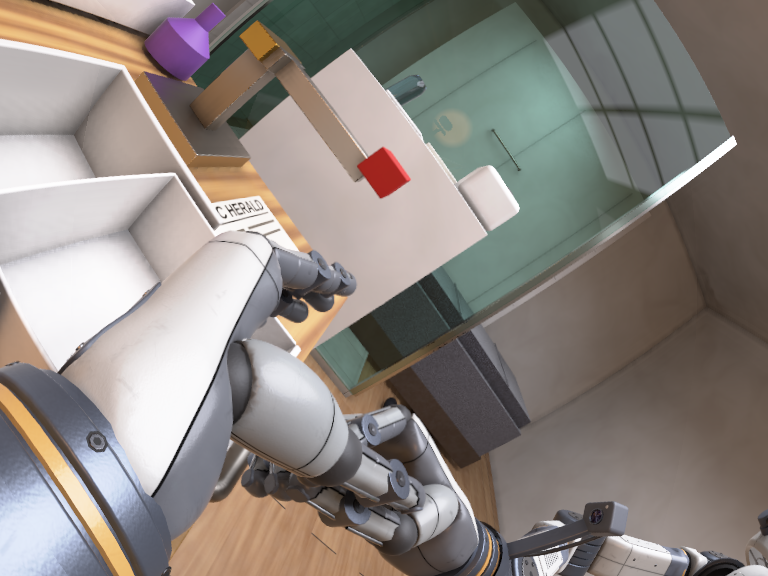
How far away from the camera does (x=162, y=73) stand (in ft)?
1.675

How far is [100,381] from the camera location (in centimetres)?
6.3

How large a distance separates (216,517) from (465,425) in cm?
192.1

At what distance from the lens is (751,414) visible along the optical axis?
6.092ft

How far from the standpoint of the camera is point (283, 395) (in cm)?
9.5

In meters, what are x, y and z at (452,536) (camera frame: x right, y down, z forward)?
(0.039, 0.141, 0.194)

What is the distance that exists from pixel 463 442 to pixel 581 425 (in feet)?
4.446

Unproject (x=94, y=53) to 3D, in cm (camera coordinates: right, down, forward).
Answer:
(-38.0, -30.8, 36.1)

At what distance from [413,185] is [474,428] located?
197.5 centimetres

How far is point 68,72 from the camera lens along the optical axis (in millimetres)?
204

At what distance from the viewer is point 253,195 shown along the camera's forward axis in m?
0.579

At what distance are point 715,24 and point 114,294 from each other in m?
2.432

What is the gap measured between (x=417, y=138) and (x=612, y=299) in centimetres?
296.9

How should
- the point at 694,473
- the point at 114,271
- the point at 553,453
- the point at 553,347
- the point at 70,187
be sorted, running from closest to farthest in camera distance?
the point at 70,187, the point at 114,271, the point at 694,473, the point at 553,453, the point at 553,347

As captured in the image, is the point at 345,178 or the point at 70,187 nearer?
the point at 70,187

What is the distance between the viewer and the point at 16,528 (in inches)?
1.13

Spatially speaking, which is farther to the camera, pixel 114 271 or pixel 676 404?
pixel 676 404

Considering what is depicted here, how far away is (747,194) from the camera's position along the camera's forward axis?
5.641ft

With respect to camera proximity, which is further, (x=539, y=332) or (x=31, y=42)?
(x=539, y=332)

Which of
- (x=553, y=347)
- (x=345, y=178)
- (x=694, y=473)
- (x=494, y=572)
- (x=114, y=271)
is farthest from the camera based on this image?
(x=553, y=347)

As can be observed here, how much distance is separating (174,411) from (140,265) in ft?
0.859

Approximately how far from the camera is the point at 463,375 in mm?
2442

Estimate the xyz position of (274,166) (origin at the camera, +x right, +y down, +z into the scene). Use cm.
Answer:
(-33.0, -36.6, 113.3)
